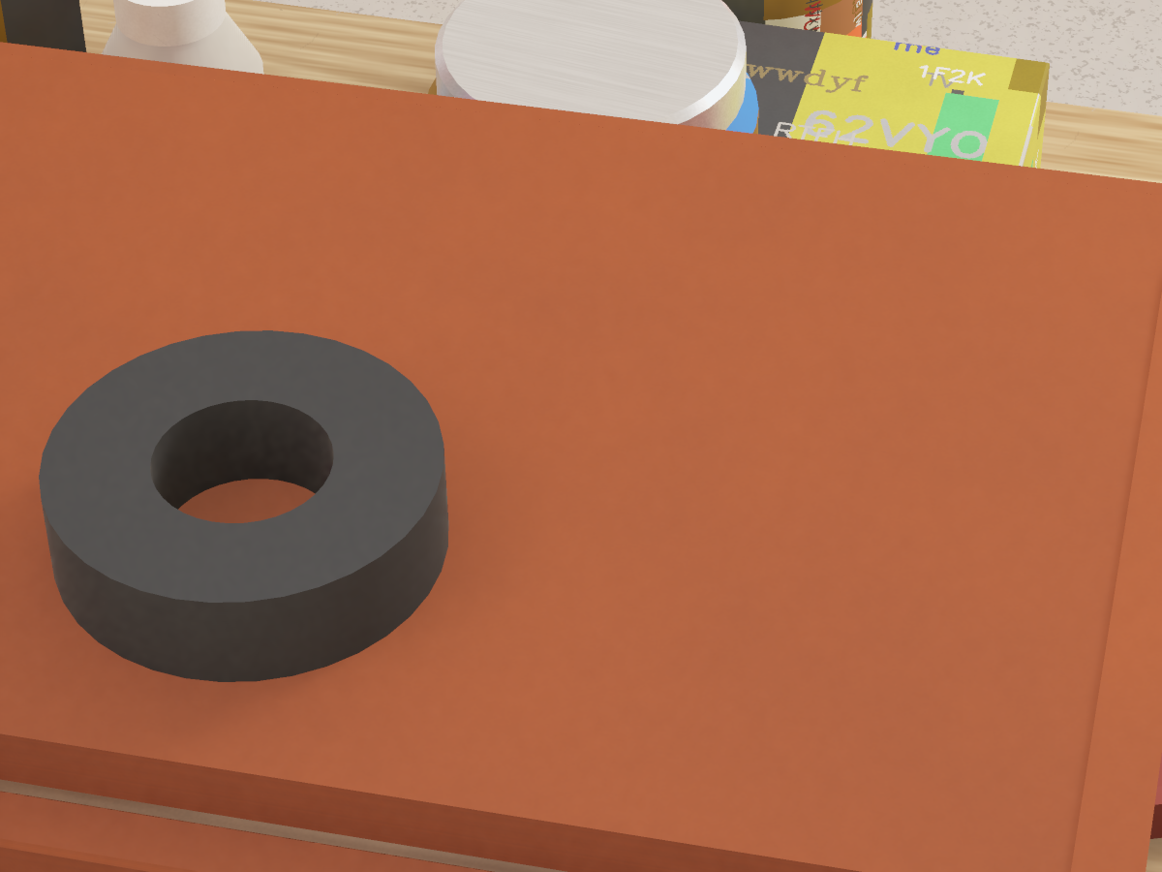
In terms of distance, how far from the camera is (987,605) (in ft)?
1.919

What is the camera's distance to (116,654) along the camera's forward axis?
0.580m

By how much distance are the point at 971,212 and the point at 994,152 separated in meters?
0.241

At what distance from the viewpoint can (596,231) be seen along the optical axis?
2.181ft

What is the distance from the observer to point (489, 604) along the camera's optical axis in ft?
1.927

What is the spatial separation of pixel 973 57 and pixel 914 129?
3.8cm

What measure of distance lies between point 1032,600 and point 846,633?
34 millimetres

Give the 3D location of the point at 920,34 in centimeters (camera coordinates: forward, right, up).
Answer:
(218.6, 22.0, 26.0)

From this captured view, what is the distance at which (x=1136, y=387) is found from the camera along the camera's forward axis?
0.627 metres

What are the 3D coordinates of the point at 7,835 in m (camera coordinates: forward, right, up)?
(0.568, -0.097, -0.067)

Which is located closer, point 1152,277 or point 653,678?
point 653,678

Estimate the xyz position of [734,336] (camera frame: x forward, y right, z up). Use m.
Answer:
(0.640, 0.029, 0.019)

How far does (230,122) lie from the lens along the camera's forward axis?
0.694 m

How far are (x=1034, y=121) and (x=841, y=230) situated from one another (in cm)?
26.7

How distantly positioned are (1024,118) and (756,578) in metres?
0.354

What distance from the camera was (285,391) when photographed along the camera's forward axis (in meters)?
0.601

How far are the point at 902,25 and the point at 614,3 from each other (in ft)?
4.532

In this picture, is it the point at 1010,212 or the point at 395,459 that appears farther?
the point at 1010,212

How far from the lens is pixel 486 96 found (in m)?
0.809

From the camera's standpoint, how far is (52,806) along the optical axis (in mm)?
572

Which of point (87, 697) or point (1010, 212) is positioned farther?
point (1010, 212)
